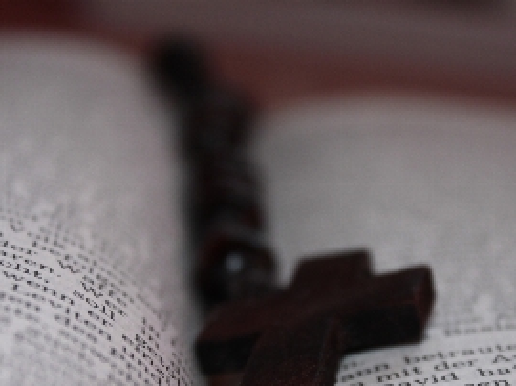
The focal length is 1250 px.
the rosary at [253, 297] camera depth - 0.174m
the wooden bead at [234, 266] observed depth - 0.176m
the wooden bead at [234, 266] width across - 0.010m
